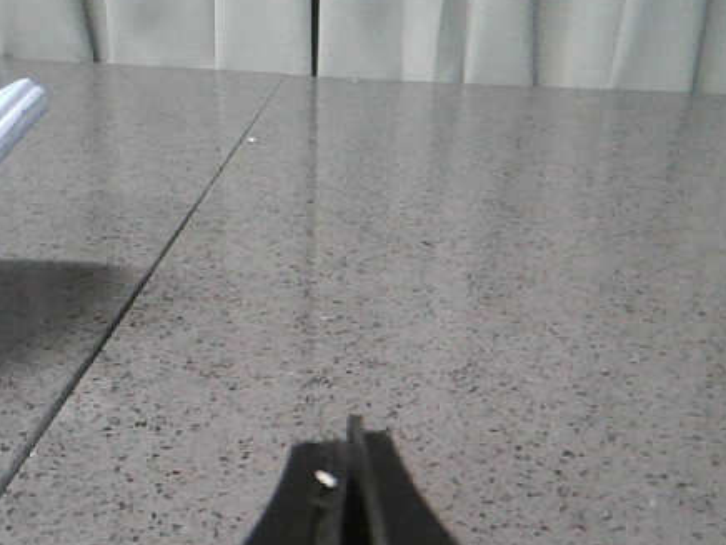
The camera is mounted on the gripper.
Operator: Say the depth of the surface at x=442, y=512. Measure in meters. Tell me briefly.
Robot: The depth of the surface at x=442, y=512 is 0.234 m.
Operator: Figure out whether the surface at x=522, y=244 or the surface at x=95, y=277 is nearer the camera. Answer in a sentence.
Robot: Checking the surface at x=95, y=277 against the surface at x=522, y=244, the one with less depth is the surface at x=95, y=277.
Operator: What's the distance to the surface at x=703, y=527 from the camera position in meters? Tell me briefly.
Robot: The depth of the surface at x=703, y=527 is 0.235 m.
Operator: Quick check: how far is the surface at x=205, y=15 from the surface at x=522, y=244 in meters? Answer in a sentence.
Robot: Taking depth into account, the surface at x=205, y=15 and the surface at x=522, y=244 are 0.442 m apart.
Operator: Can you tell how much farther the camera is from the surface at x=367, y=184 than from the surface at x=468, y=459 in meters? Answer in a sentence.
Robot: The additional distance from the camera to the surface at x=367, y=184, beyond the surface at x=468, y=459, is 0.226 m.
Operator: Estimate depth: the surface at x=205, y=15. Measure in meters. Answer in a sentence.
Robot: From the lens, the surface at x=205, y=15 is about 0.730 m away.
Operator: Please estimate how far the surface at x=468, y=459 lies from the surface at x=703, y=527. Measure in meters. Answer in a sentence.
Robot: The actual distance between the surface at x=468, y=459 and the surface at x=703, y=527 is close to 0.067 m.
